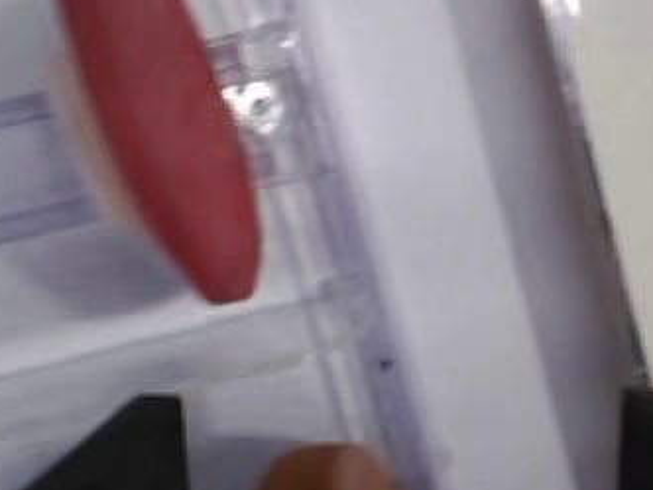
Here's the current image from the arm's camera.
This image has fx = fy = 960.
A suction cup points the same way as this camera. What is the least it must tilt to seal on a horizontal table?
~13°
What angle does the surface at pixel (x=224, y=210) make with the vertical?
~1°
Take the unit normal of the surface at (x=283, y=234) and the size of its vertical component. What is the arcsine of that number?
~90°
